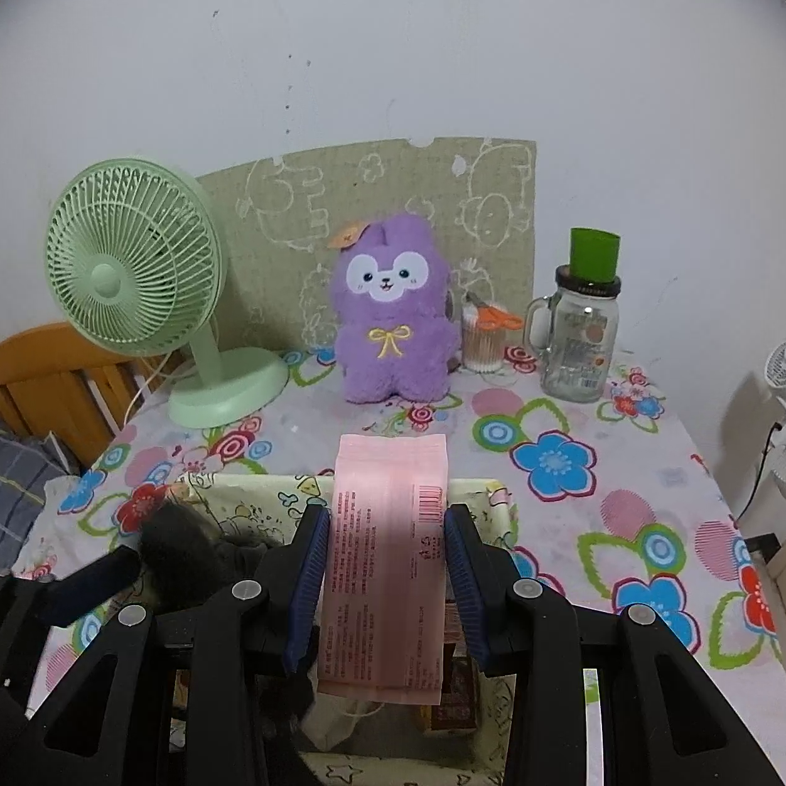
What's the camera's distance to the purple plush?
39.8 centimetres
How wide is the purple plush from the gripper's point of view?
11.8 centimetres
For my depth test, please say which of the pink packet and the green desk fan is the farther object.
the green desk fan
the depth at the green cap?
30.5 centimetres
